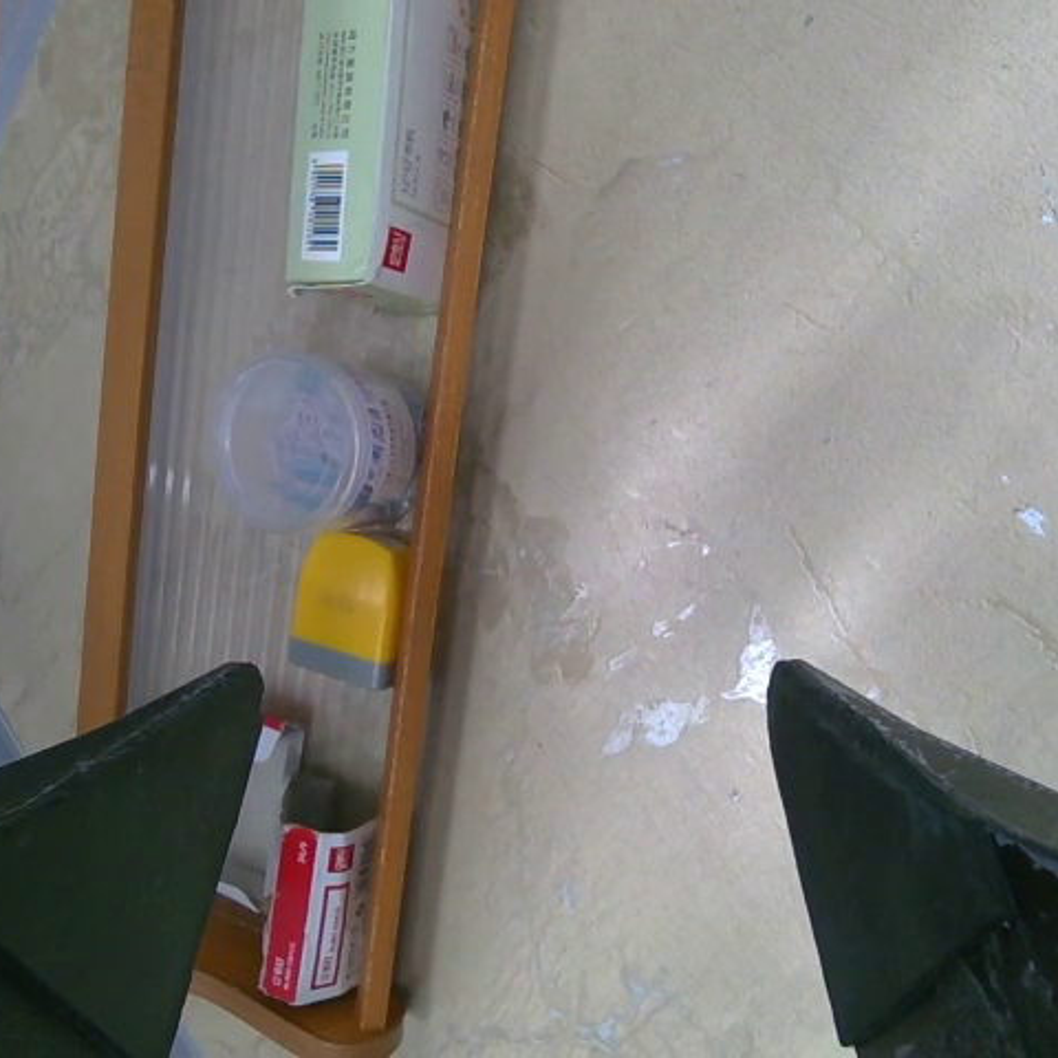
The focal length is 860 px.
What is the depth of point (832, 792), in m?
0.114
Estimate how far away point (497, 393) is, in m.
0.302
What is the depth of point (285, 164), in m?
0.344
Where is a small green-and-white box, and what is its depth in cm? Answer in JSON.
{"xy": [384, 60], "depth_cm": 24.8}
